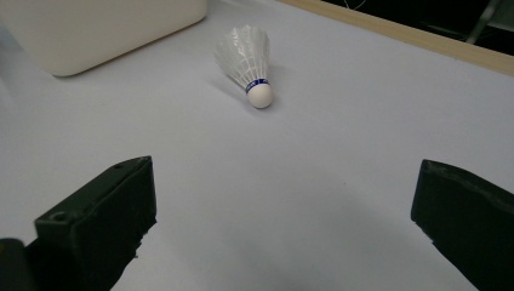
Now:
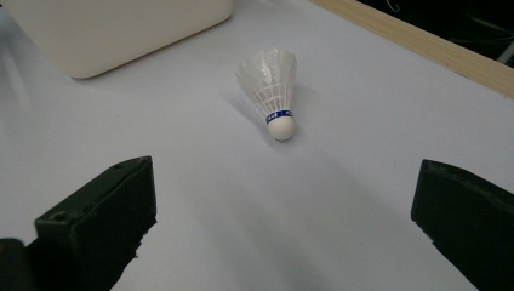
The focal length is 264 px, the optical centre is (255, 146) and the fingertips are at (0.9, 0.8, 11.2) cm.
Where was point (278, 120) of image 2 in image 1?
[256, 87]
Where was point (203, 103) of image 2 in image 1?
[185, 87]
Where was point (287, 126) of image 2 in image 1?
[266, 93]
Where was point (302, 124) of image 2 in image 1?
[280, 95]
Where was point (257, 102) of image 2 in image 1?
[236, 77]
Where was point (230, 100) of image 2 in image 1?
[211, 81]
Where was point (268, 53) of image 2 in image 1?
[242, 30]
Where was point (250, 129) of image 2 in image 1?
[231, 103]
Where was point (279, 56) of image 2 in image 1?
[252, 32]
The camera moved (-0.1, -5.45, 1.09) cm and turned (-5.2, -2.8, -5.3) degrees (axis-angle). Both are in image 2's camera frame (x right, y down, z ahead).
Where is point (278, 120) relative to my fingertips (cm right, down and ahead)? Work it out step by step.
Same point in image 1: (256, 87)
Lens distortion: small
Corrected for the turn = (256, 87) rotated by (5.2, 2.8, 5.3) degrees = (276, 62)
Parallax in y = 62 - 120 = -58 px
Pixels from centre = 62 - 146 = -84 px
Depth = (focal length * move down - pixels from centre * move ahead) / parallax = (264 * (-5.45) - (-84) * 1.09) / (-58) = (-1438.8 - (-91.56)) / (-58) = -1347.24 / (-58) = 23.2 cm
Right of the camera = (x - centre x) * depth / focal length = (278 - 255) * 23.2 / 264 = 2.0 cm
Down from the camera = (y - centre y) * depth / focal length = (120 - 146) * 23.2 / 264 = -2.3 cm
Offset = (right, down, depth) - fingertips = (2.0, -2.3, 23.2) - (0.9, 0.8, 11.2) = (1.1, -3.1, 12.0) cm
Is that point where the fingertips would close? no
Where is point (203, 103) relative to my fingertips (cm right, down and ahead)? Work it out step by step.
Same point in image 1: (185, 87)
Lens distortion: small
Corrected for the turn = (185, 87) rotated by (5.2, 2.8, 5.3) degrees = (204, 56)
Parallax in y = 56 - 103 = -47 px
Pixels from centre = 56 - 146 = -90 px
Depth = (focal length * move down - pixels from centre * move ahead) / parallax = (264 * (-5.45) - (-90) * 1.09) / (-47) = (-1438.8 - (-98.1)) / (-47) = -1340.7 / (-47) = 28.5 cm
Right of the camera = (x - centre x) * depth / focal length = (203 - 255) * 28.5 / 264 = -5.6 cm
Down from the camera = (y - centre y) * depth / focal length = (103 - 146) * 28.5 / 264 = -4.6 cm
Offset = (right, down, depth) - fingertips = (-5.6, -4.6, 28.5) - (0.9, 0.8, 11.2) = (-6.5, -5.4, 17.3) cm
Is that point where the fingertips would close? no
